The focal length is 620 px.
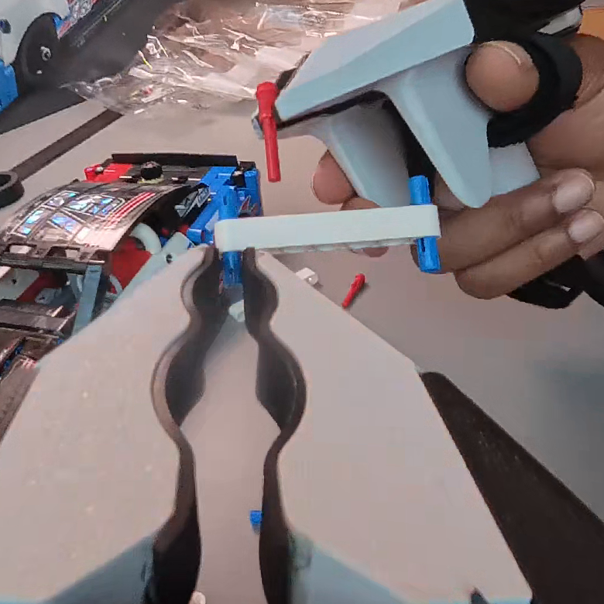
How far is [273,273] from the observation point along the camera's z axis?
0.394 feet

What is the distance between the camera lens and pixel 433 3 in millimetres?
179

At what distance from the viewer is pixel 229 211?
1.105 feet

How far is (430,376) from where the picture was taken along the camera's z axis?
98 mm

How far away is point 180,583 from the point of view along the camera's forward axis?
7.2 cm

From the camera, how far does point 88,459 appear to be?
3.04 inches

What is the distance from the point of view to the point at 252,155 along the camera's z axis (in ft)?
1.653
